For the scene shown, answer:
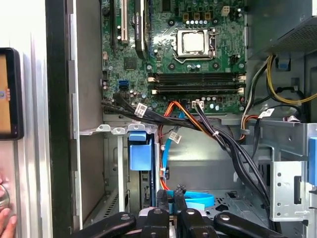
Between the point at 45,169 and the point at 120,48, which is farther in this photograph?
the point at 45,169

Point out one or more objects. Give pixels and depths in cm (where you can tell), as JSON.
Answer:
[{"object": "flat blue data cable", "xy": [197, 201]}, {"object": "motherboard", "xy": [197, 64], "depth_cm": 33.3}]

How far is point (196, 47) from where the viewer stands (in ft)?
1.078

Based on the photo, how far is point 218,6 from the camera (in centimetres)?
32.9

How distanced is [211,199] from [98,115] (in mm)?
212

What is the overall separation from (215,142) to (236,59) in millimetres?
149

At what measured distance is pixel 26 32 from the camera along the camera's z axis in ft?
1.169

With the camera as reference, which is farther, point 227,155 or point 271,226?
point 227,155

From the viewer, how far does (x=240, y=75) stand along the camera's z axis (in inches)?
12.47

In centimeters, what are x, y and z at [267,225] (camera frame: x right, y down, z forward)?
(14.5, 13.9, 25.8)

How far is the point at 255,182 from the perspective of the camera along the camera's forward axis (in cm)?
23.5

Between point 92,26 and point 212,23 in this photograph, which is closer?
point 92,26

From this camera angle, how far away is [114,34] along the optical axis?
0.329 m

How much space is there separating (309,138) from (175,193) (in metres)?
0.145

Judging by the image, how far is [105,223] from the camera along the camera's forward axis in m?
0.099

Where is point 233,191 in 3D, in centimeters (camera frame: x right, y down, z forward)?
(13.8, 12.8, 35.5)

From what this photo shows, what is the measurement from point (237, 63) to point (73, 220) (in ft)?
1.066

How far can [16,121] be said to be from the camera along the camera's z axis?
350 mm
